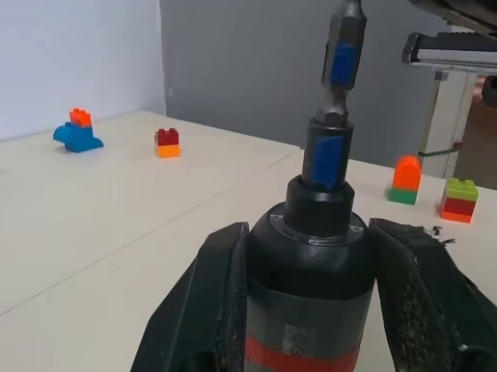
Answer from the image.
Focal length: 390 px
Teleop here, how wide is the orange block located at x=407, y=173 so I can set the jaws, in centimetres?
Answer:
3.2 cm or so.
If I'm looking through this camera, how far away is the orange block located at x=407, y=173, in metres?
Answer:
0.467 m, roughly.
